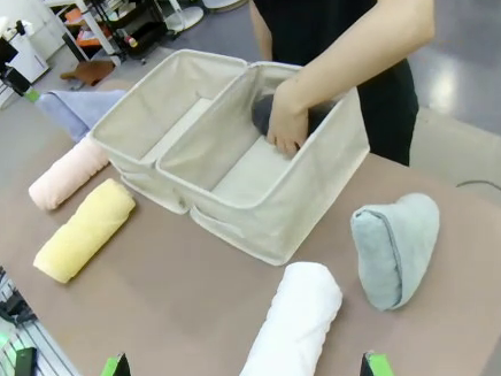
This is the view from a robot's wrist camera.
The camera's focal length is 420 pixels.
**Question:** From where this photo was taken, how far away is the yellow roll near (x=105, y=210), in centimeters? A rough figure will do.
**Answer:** approx. 75 centimeters

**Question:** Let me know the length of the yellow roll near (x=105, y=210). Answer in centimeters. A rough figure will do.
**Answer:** approx. 21 centimeters

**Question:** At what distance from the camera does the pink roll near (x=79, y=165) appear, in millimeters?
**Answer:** approx. 872 millimeters

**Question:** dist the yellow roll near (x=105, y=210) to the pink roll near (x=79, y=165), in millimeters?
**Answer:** approx. 200 millimeters

